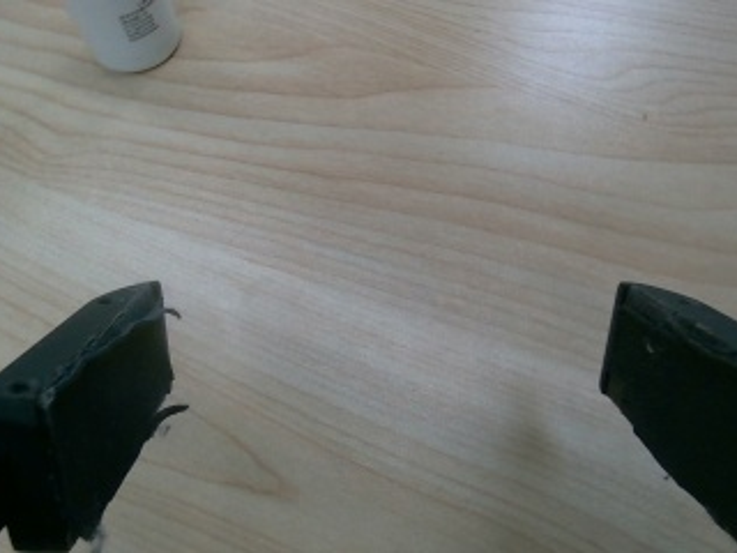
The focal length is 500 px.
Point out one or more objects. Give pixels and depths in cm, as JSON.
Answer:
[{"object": "bottle", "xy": [130, 28], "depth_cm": 14.8}]

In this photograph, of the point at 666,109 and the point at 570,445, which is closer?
the point at 570,445

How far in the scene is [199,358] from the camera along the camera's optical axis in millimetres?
121

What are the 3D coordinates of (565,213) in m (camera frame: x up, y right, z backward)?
(0.017, 0.054, -0.141)

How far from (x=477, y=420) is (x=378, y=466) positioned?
25mm

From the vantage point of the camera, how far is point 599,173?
0.147 meters

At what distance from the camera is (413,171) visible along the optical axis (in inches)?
5.74

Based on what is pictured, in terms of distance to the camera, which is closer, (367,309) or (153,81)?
(367,309)

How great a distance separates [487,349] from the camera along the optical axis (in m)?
0.124

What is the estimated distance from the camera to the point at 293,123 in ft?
0.502

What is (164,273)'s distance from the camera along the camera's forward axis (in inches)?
5.14

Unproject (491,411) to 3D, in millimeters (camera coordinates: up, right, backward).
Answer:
(-31, 28, -117)

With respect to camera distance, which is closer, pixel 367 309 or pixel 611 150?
pixel 367 309

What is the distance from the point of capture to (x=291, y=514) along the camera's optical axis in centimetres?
10.7

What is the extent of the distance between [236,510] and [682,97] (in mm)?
174

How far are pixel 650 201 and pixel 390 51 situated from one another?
9.2 centimetres

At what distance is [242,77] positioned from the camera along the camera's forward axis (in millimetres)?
161

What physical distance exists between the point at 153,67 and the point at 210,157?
0.146ft
